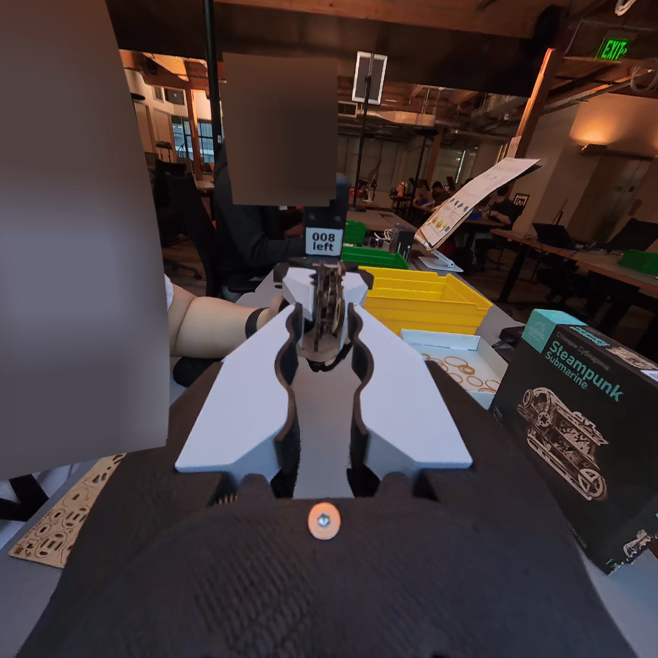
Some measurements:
Question: Let me check the distance from the yellow bin seen at (427, 302) to the black kit box seen at (576, 427). [millimeters] Leave out the unit.
Answer: 305

Question: For this image, determine the depth of the cut-out wooden sheet seen at (64, 512). [millimeters] Leave out the unit.
Answer: 250

Question: I'd like the distance from the camera to the yellow bin seen at (427, 302). [millimeters] Leave out the unit.
Answer: 534

Question: which is nearer, the black kit box seen at (576, 427) or the assembly seen at (325, 306)
Answer: assembly

Question: What's the additional depth of the spot at (219, 9) compared with the spot at (275, 527) in millimeters? Leave out the unit.
Answer: 3696

Question: What depth would a depth sensor at the camera report for the spot at (491, 252) in millimeters? Leave out the unit.
Answer: 4887

